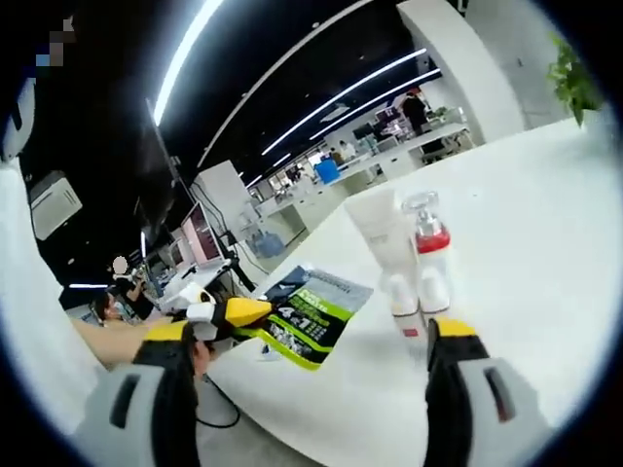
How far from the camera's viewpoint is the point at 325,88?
347.3 cm

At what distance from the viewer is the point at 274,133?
180.56 inches

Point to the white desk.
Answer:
[545,224]

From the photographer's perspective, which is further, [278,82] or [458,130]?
[278,82]

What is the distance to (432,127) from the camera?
8.777ft

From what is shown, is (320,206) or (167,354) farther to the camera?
(320,206)

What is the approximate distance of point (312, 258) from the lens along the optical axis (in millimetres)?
675

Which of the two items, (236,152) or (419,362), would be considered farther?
(236,152)

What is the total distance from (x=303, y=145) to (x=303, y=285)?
5.443 m

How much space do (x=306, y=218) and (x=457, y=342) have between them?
10.504 feet

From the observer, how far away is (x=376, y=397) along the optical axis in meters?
0.165

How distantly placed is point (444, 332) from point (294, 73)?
3.757m

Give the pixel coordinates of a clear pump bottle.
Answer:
(429, 254)

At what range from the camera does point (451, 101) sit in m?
3.233

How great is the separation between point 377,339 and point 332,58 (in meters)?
3.875

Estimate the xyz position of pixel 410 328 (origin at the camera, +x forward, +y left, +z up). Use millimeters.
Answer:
(172, -102, -97)

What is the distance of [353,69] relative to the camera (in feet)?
9.985

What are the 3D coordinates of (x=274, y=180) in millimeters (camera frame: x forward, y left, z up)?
(5093, 888, 1342)

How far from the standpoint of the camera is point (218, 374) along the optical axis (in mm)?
333

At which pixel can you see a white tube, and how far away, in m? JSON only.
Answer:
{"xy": [382, 243], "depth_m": 0.209}
